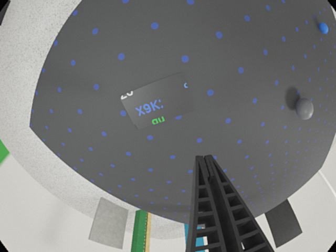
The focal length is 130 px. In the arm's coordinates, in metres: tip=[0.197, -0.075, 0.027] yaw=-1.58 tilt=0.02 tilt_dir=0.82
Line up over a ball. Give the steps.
Ball: at (304, 108)
Spot straight below the gripper: (186, 112)
Error right in the image ~ 0.215 m
Error up in the image ~ 0.028 m
Image right, in the arm's axes = (cos(yaw), sin(yaw)) = (cos(-1.58), sin(-1.58)) = (-0.009, -1.000)
Image up, in the arm's axes = (-sin(yaw), cos(yaw)) = (1.000, -0.009)
Move = error right * image right + error up * image up = 0.215 * (-0.009, -1.000) + 0.028 * (1.000, -0.009) = (0.026, -0.215) m
Goal = tip + move = (0.197, -0.075) + (0.026, -0.215) = (0.223, -0.290) m
Distance to move = sqrt(0.026**2 + (-0.215)**2) = 0.217 m
Lined up before the move (within 0.02 m)? 0.217 >= 0.02, so no
